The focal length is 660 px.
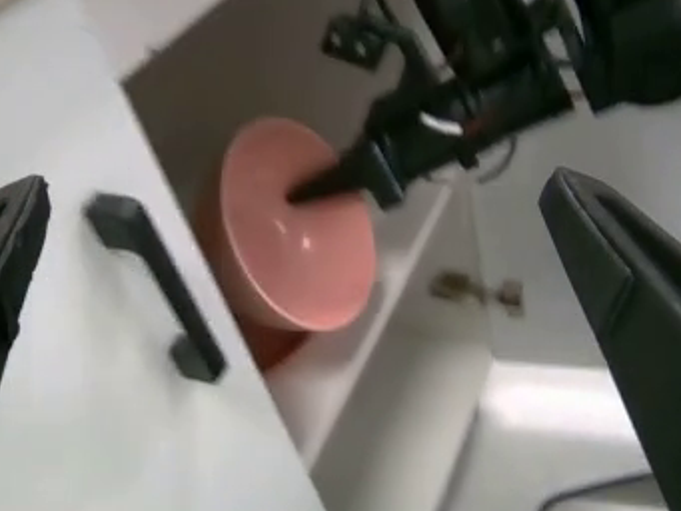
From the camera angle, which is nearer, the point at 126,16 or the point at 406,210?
the point at 126,16

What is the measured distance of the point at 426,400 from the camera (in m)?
0.806

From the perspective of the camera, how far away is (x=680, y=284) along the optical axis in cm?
10.5

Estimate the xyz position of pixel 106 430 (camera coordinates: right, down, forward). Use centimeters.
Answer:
(-9.2, 6.9, 24.9)

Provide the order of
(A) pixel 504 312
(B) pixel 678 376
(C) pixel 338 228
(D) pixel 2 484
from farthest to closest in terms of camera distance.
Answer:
1. (A) pixel 504 312
2. (C) pixel 338 228
3. (D) pixel 2 484
4. (B) pixel 678 376

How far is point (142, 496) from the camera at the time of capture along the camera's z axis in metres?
0.269

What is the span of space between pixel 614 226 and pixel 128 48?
20.0 cm

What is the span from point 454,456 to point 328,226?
1.242 ft

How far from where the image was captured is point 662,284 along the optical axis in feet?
0.338

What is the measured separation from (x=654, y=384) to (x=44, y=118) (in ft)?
0.633

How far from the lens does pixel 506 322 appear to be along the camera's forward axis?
2.620 feet

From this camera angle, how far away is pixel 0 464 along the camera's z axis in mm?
206

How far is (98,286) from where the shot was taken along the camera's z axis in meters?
0.239

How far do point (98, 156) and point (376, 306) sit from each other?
0.348m

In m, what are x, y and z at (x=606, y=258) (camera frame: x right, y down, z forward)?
(0.043, 0.000, 0.114)

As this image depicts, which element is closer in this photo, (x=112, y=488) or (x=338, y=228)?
(x=112, y=488)

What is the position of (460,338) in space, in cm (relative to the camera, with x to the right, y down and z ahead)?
(14.4, 10.2, 83.8)

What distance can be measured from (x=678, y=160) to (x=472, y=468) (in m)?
0.447

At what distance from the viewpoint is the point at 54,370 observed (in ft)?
0.734

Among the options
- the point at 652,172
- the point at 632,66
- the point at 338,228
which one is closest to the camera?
the point at 632,66

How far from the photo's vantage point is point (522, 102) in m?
0.423

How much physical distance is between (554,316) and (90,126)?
0.644 meters

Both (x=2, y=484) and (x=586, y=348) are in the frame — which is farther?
(x=586, y=348)
